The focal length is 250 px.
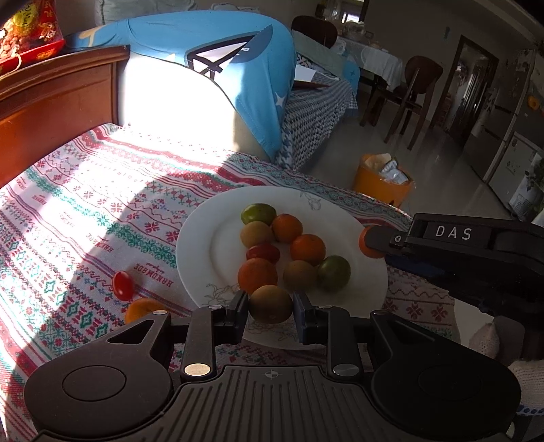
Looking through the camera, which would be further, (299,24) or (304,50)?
(299,24)

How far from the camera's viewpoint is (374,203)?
0.353m

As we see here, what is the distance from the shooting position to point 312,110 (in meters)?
0.675

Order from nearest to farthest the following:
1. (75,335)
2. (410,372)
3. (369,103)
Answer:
(410,372) < (75,335) < (369,103)

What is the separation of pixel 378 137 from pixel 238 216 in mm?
2030

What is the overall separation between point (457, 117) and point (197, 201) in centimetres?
519.7

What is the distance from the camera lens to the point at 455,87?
3.201 metres

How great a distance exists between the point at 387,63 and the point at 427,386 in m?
2.466

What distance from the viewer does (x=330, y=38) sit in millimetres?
1470

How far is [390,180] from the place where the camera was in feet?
2.169

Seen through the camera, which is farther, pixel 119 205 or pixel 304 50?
pixel 304 50

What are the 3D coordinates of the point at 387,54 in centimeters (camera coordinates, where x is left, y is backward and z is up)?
(-100.8, -164.5, 159.3)

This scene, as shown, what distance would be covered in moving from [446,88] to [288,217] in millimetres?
4798

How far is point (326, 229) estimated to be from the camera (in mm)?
281

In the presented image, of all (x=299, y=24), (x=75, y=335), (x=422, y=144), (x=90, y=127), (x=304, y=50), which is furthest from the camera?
(x=422, y=144)

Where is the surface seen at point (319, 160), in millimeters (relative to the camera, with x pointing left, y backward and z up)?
(-231, -1217, 374)

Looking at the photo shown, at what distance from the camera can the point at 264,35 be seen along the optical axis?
0.261 m

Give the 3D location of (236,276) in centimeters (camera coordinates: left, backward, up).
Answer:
(3.1, -21.4, -3.6)

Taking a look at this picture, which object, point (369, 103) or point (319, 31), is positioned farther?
point (369, 103)

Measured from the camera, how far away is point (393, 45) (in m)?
2.871

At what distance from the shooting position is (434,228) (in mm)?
103

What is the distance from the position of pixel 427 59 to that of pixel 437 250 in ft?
6.690

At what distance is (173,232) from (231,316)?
0.165 m
